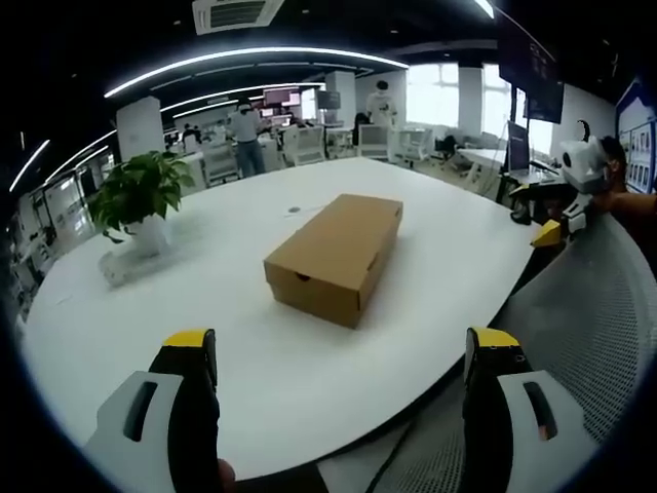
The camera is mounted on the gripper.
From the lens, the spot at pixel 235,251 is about 50.3 centimeters away.
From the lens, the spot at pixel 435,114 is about 443.9 centimeters away.
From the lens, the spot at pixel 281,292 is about 33.9 centimeters away.
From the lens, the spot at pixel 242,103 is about 231.7 centimeters away.
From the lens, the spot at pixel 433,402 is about 20.8 centimeters away.
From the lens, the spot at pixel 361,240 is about 35.6 centimeters away.
